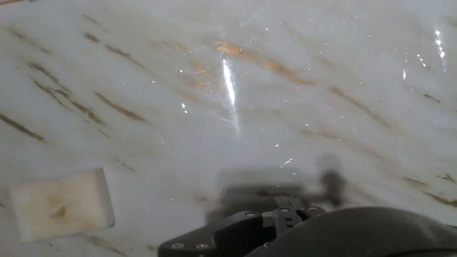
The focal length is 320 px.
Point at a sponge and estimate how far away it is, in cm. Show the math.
Pixel: (62, 208)
Edge pixels: (56, 178), (68, 235)
Size in pixels = √((68 − 56)² + (235 − 178)²) = 58 px
Actual size ≈ 6.5 cm
Distance from the camera = focal length × actual size ÷ size in pixels = 320 × 6.5 ÷ 58 = 35.9 cm
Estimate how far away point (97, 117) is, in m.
0.394
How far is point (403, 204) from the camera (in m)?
0.400
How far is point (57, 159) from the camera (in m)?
0.393
